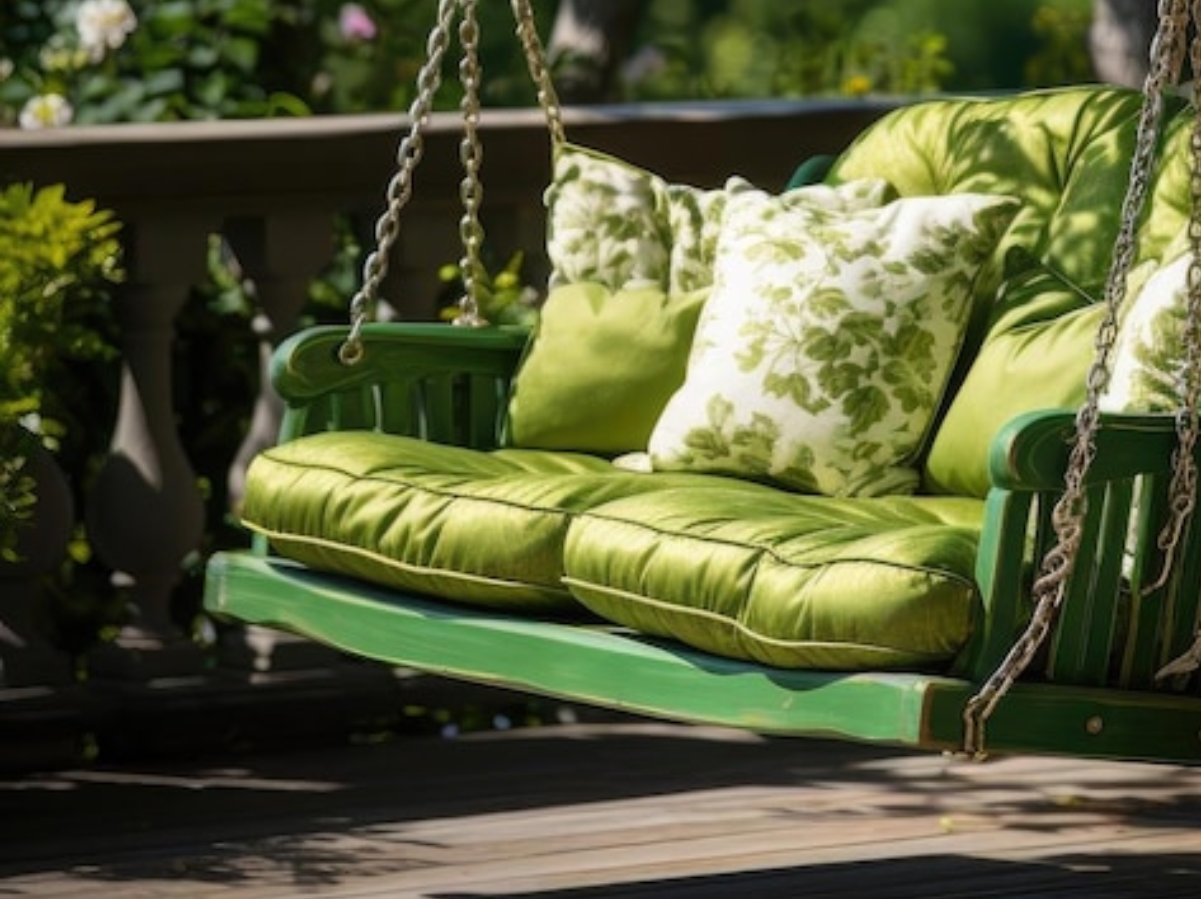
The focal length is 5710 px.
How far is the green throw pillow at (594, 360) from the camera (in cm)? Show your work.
Edge pixels: (509, 441), (705, 292)
Actual size ≈ 32.0 cm
Size in pixels = √((705 - 509)² + (441 - 292)²) = 246 px
Depth = focal length · actual size / size in pixels = 5710 · 32.0 / 246 = 742.8 cm
